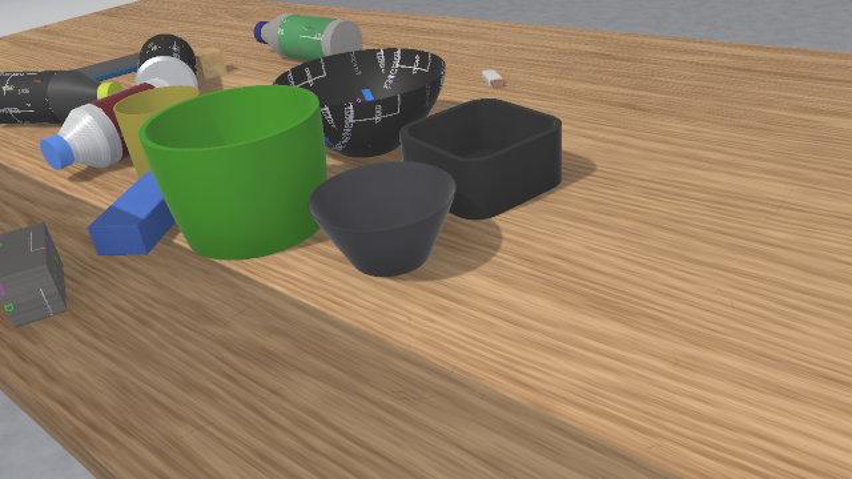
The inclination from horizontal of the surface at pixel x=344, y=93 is 53 degrees.
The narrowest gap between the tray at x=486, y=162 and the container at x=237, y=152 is 6 cm.
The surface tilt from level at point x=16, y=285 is 90 degrees.
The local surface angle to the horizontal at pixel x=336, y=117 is 72 degrees.
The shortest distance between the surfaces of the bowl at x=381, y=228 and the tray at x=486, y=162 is 2 cm.
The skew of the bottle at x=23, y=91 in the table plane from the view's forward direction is 73 degrees.
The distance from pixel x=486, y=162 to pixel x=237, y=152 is 17 cm.
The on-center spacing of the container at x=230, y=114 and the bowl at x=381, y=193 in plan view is 13 cm.
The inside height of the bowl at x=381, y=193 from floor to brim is 5 cm.
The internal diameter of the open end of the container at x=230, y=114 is 12 cm.
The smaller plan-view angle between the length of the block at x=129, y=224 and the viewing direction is 11 degrees.
